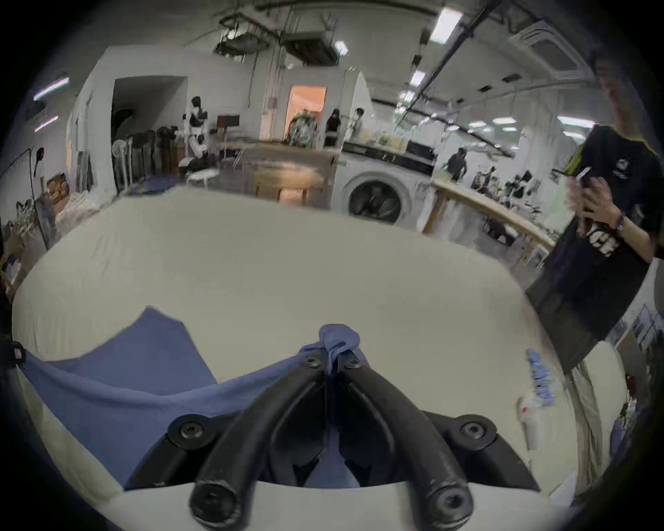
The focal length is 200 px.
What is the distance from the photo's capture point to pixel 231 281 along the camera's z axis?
0.382 m

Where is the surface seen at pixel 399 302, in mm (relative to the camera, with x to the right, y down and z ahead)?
(152, 82, 418)

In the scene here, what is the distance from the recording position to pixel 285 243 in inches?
20.99

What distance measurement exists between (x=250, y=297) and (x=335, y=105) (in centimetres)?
624.5

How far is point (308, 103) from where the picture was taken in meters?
4.620

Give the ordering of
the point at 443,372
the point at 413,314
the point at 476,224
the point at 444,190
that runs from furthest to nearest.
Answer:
the point at 476,224, the point at 444,190, the point at 413,314, the point at 443,372

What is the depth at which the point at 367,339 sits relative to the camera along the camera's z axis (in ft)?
1.083

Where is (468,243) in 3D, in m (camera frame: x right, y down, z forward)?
(2.219, -0.352, 2.680)

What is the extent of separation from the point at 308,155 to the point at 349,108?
5.065 meters

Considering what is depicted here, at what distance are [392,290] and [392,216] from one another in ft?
3.050

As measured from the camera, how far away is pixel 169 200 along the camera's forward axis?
25.75 inches

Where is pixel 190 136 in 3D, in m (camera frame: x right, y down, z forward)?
(-2.529, -2.317, 2.397)

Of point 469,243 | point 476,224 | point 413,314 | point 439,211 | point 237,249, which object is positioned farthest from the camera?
point 476,224

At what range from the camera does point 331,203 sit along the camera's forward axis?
4.135 ft

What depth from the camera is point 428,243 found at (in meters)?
0.689

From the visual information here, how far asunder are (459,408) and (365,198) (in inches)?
48.56

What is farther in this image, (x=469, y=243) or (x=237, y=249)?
(x=469, y=243)

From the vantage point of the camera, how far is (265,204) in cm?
73.5

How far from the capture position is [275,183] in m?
1.433

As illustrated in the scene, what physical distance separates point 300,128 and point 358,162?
0.559 meters

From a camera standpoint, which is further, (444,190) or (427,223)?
(427,223)

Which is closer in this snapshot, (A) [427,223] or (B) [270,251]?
(B) [270,251]

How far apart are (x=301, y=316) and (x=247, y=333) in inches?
4.00
